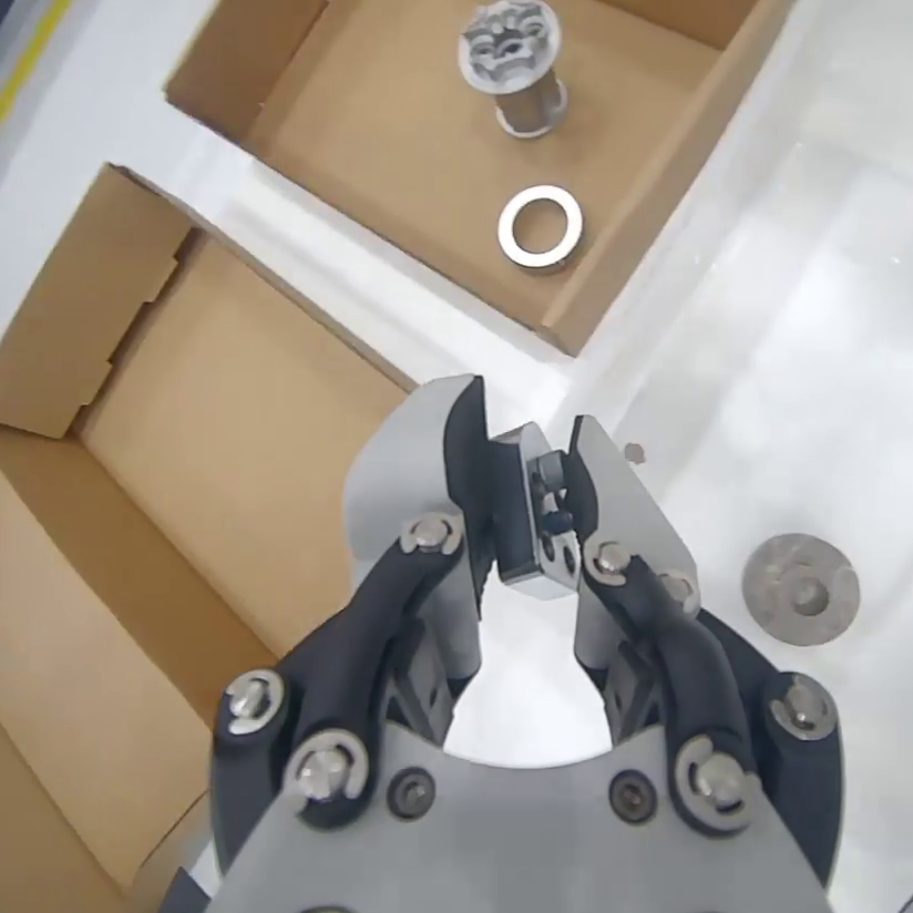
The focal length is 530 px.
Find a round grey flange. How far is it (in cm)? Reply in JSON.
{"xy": [798, 583], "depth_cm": 25.3}
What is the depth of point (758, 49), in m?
0.241
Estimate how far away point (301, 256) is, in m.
0.356
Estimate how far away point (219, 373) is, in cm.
36.4
